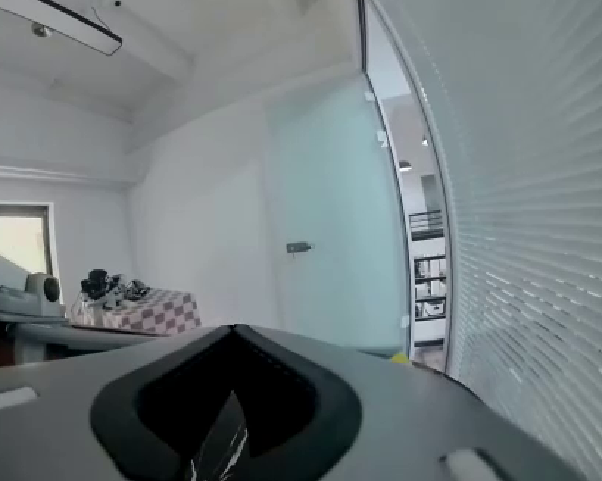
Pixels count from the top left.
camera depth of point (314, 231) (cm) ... 178
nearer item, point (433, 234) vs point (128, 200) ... point (433, 234)
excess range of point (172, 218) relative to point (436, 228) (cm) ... 29
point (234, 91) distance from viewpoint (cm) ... 184
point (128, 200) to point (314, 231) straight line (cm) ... 244
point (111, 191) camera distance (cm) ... 214
